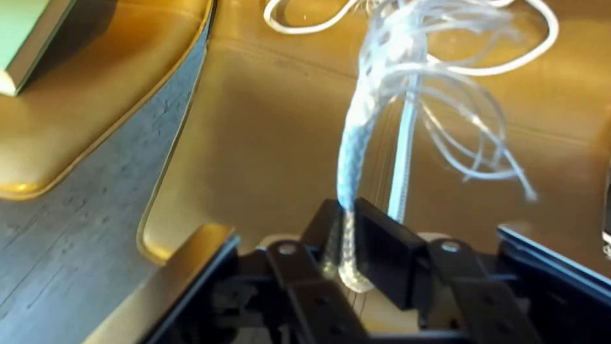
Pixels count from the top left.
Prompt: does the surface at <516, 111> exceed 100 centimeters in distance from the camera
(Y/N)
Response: N

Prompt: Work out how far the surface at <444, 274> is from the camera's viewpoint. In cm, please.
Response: 11.3 centimeters

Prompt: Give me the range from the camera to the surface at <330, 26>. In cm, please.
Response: 48.7 centimeters

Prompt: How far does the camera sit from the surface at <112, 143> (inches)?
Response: 28.0 inches

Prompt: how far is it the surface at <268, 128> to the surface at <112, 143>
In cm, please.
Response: 37.8 centimeters

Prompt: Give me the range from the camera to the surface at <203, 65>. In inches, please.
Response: 18.7 inches

